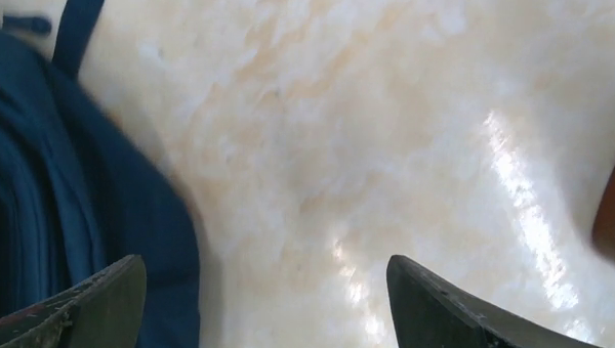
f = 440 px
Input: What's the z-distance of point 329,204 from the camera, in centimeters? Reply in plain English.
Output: Seen from the camera, point 329,204 lies at a depth of 26.9 centimeters.
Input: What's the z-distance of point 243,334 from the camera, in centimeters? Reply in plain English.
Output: Seen from the camera, point 243,334 lies at a depth of 28.5 centimeters.
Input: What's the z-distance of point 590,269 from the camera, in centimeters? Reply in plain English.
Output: Seen from the camera, point 590,269 lies at a depth of 24.2 centimeters.
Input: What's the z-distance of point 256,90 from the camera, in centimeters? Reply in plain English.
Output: Seen from the camera, point 256,90 lies at a depth of 27.5 centimeters.
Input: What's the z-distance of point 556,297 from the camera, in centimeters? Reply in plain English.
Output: Seen from the camera, point 556,297 lies at a depth of 24.6 centimeters.
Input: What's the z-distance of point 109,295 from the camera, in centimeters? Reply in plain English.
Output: Seen from the camera, point 109,295 lies at a depth of 10.7 centimeters.
